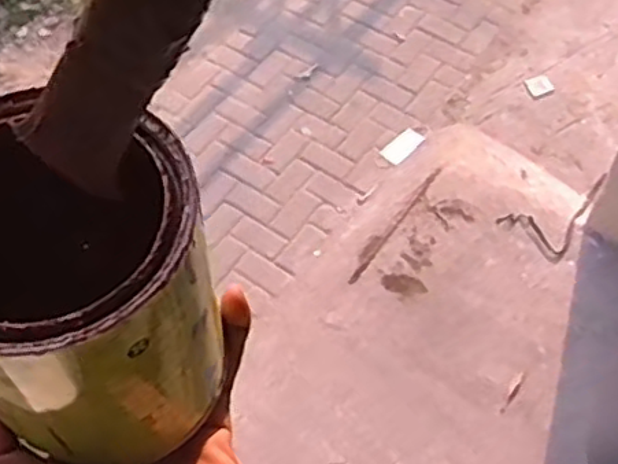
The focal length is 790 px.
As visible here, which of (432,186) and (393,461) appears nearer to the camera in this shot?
(393,461)

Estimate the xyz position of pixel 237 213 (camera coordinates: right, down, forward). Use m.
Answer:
(-0.260, -0.067, 2.875)

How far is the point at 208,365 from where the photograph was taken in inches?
13.44

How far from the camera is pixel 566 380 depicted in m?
2.366

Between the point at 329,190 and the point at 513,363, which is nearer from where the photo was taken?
the point at 513,363

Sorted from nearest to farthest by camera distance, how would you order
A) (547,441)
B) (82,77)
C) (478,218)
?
(82,77) → (547,441) → (478,218)

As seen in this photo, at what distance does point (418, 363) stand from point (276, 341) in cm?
46.0

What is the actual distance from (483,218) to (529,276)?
0.267 metres

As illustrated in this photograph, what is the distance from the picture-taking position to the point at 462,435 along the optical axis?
226.6 centimetres

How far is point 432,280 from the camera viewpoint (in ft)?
8.552

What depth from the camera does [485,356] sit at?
8.019ft

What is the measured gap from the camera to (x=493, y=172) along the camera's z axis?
2.839 m

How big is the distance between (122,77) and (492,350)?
237.1cm

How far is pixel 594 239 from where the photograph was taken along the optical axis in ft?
8.372

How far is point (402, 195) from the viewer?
2.814 metres

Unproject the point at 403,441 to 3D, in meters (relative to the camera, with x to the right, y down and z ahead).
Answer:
(0.276, 0.611, 2.288)

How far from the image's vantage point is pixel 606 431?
2.243m

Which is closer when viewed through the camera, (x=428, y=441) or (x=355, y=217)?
(x=428, y=441)

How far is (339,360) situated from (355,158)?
0.853 m

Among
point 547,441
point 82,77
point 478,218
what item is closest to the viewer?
point 82,77

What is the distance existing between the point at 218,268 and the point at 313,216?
39.2 cm

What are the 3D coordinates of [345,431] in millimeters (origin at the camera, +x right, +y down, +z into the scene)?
(110, 594, 2328)

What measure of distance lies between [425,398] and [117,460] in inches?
83.67
